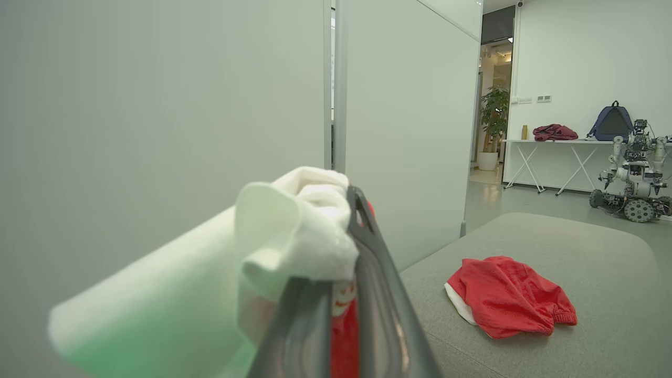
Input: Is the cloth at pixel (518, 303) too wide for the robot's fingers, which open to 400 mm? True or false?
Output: False.
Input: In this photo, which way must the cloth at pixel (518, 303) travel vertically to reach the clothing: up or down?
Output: Up.
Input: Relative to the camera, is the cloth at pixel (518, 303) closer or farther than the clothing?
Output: Closer.
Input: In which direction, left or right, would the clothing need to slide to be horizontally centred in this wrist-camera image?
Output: Left.
